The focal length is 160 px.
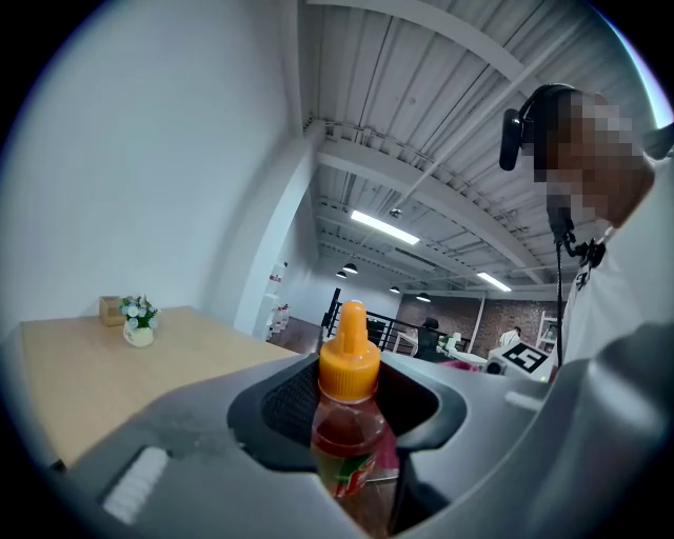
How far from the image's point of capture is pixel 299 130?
1.290m

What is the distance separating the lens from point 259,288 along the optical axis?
1534mm

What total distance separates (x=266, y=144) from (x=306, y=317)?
4217mm

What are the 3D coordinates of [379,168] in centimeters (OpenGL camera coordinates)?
(47.0, 122.1, -167.0)

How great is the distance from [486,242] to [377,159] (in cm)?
266.9

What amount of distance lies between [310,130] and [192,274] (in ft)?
5.980

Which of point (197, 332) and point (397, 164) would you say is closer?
point (197, 332)

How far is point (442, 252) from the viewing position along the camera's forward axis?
3637mm

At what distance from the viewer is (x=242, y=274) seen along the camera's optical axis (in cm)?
120.5

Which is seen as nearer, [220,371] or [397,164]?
[220,371]

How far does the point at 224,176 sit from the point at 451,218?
99.45 inches

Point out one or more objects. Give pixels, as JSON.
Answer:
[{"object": "orange-capped plastic bottle", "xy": [349, 425]}]

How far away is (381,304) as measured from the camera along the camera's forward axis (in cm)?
468.3

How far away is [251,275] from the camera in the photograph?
4.133 feet

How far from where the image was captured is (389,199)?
8.486 feet

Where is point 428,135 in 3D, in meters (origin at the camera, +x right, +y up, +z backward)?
(0.935, 1.452, -1.253)

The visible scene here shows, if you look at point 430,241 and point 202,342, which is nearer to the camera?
point 202,342

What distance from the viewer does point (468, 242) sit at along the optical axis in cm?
276.9
